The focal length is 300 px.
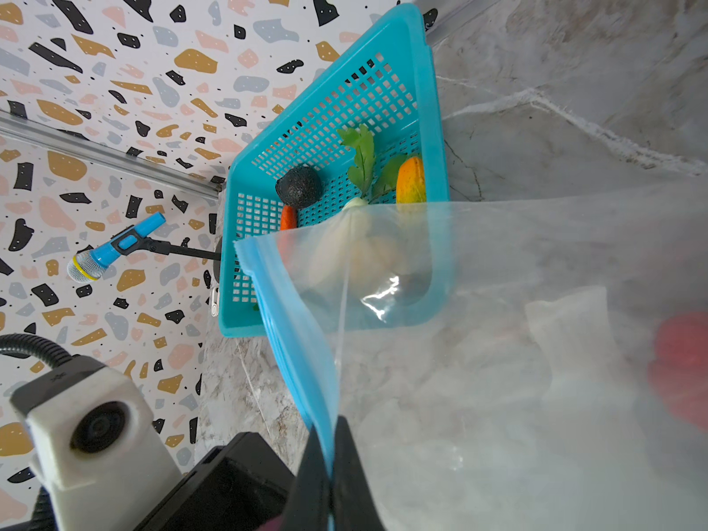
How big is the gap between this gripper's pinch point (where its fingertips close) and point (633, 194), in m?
0.264

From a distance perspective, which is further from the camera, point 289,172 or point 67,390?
point 289,172

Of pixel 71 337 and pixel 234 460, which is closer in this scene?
pixel 234 460

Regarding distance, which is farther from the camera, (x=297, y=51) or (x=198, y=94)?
(x=198, y=94)

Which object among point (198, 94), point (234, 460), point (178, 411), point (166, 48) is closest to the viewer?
point (234, 460)

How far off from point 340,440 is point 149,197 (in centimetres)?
81.2

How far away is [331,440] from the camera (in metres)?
0.079

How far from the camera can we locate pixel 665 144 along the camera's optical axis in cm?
22.2

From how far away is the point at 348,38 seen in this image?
15.82 inches

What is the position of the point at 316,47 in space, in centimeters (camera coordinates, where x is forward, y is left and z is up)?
(41.3, 5.5, 28.7)

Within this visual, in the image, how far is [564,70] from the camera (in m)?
0.269

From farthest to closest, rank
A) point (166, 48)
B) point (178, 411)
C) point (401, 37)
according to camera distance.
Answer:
point (178, 411)
point (166, 48)
point (401, 37)

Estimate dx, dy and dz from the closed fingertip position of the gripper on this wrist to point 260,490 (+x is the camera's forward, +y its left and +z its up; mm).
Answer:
(55, 39, -58)

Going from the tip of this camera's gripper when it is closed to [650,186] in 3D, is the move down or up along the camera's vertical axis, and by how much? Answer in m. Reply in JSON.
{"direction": "up", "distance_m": 0.101}

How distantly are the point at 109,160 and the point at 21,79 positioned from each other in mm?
194

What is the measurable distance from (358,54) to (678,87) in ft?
0.798

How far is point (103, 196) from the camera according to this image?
621 millimetres

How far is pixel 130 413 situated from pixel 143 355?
0.666m

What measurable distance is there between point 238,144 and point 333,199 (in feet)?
1.051

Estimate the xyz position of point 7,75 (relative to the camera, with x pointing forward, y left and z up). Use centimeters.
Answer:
(42.4, 55.0, 28.3)

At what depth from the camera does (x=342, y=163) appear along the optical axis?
0.429m

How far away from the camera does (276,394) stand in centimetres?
47.4

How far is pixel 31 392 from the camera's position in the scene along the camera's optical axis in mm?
111

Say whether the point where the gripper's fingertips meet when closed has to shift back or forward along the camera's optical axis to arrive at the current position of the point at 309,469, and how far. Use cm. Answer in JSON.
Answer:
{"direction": "back", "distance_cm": 2.4}

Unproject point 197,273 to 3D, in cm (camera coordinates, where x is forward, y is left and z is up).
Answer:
(75.6, 41.7, -2.1)

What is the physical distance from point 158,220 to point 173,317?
0.936 feet

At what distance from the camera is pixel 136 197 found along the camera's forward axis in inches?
26.29
